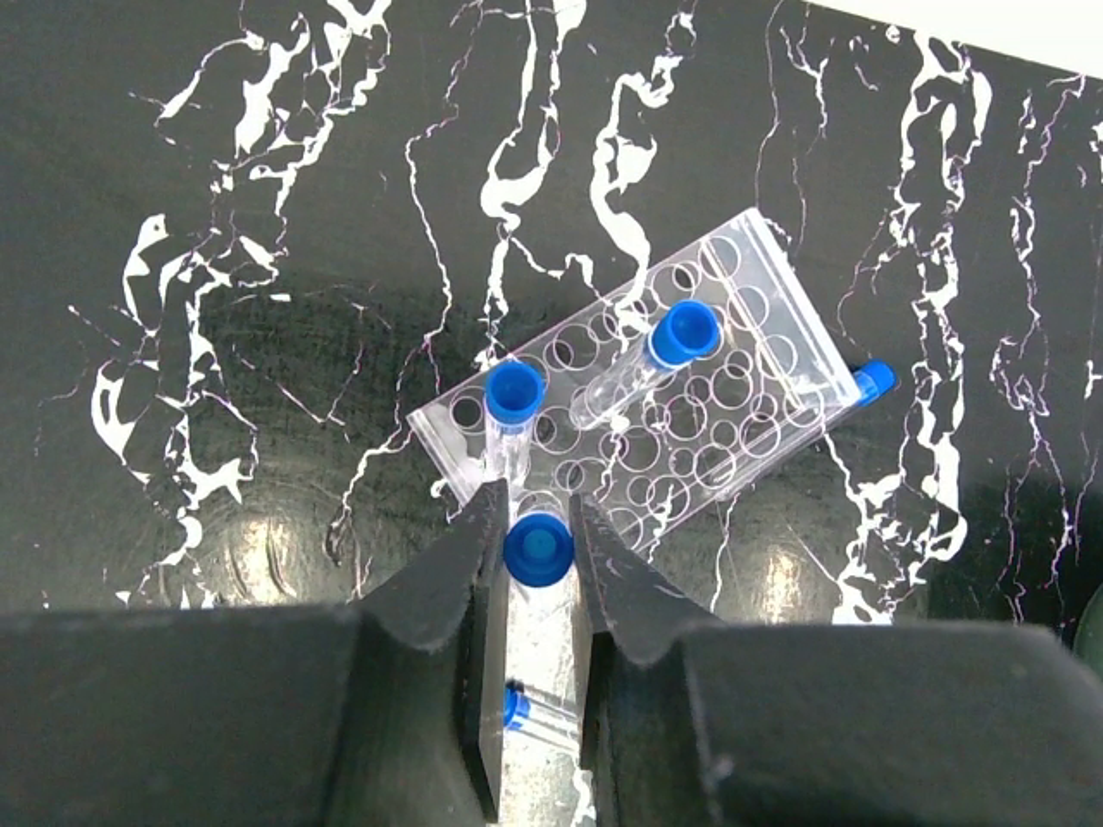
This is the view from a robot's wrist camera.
Where is the blue cap located at column 538, row 543 vertically in the frame compared to the blue-capped tube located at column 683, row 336, up or down?
down

Does the blue cap located at column 538, row 543 come in wider than 2.9 cm? (yes/no)
no

